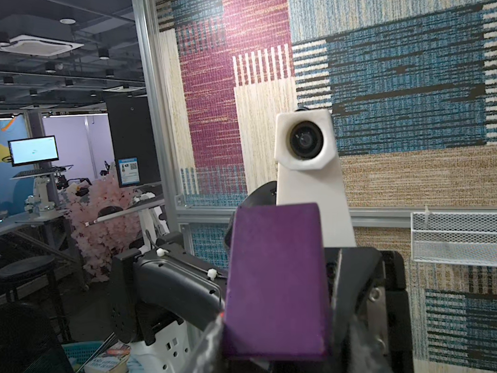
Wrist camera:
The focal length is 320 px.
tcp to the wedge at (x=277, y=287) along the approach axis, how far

Around 0.8 centimeters

